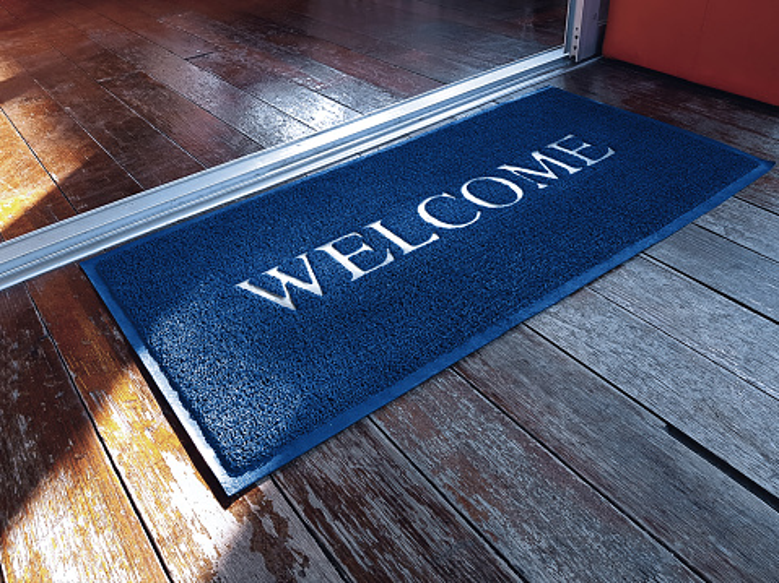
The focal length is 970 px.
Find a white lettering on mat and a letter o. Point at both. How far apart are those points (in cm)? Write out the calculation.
White lettering on mat: at (480, 203), depth ≈ 164.4 cm
Letter o: at (485, 202), depth ≈ 164.8 cm
Gap across the image ≈ 0.9 cm
Depth gap = 164.8 - 164.4 = 0.4 cm
Straight-line distance = √(gap across the image² + depth gap²) = √(0.9² + 0.4²) = 1.0 cm
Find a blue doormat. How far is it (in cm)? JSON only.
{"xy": [396, 268], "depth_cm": 151.1}
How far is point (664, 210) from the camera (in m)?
1.599
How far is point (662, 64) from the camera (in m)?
2.045
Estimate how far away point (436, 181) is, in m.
1.714
